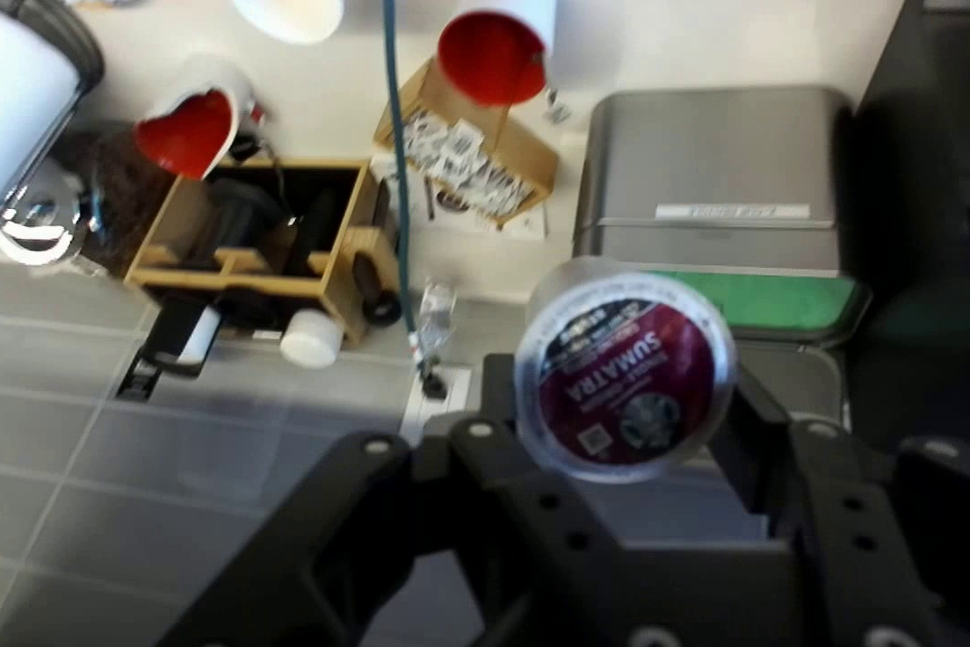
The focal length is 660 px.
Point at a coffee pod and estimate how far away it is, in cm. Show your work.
Pixel: (626, 385)
Edges: (592, 482), (653, 275)
Size in the image = √((653 − 592)² + (482 − 275)²) = 216 px
Actual size ≈ 4.7 cm
Distance = focal length × actual size ÷ size in the image = 660 × 4.7 ÷ 216 = 14.4 cm
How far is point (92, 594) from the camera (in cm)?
74.4
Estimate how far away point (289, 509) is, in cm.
10.1
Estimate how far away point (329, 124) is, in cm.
76.9
